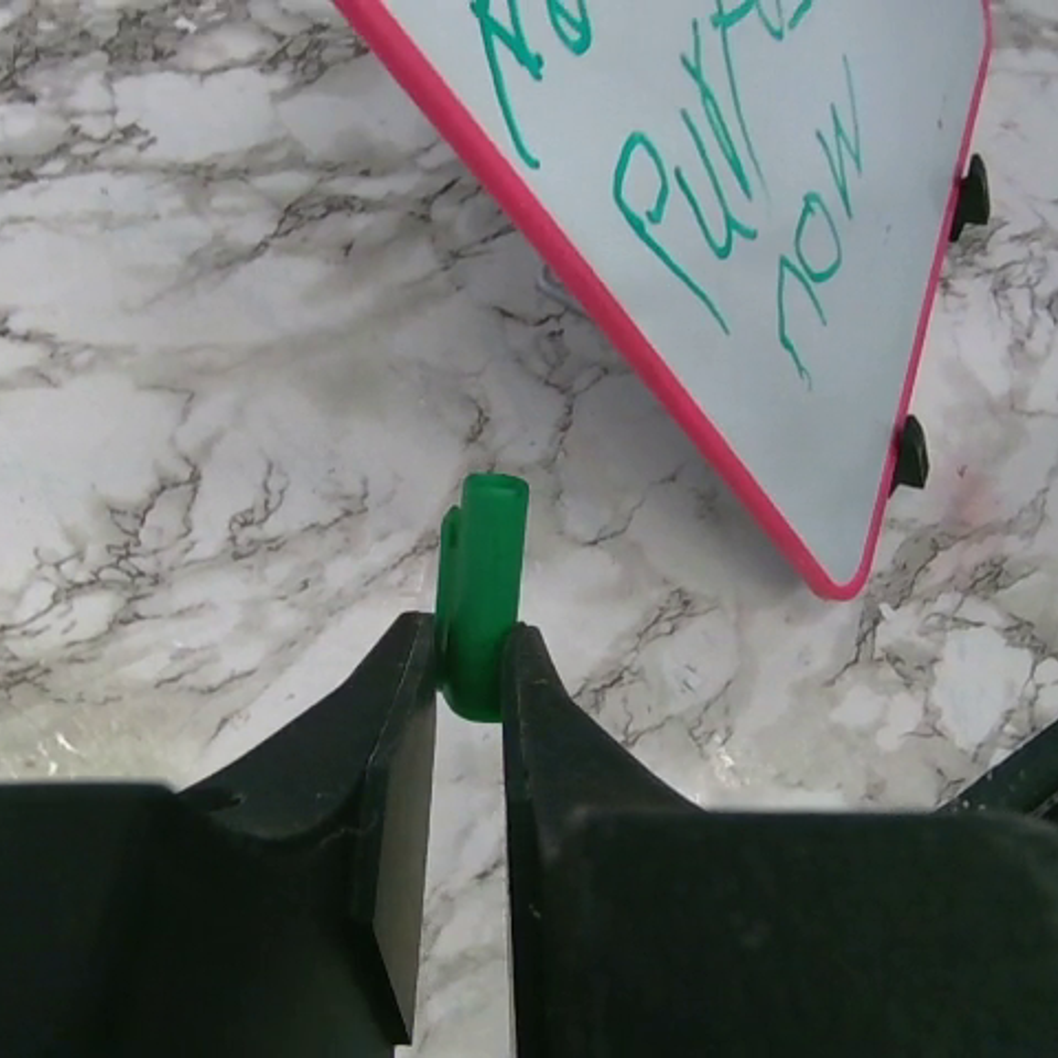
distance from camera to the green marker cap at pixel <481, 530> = 13.9 cm
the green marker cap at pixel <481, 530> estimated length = 4.2 cm
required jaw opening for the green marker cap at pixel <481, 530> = 1.4 cm
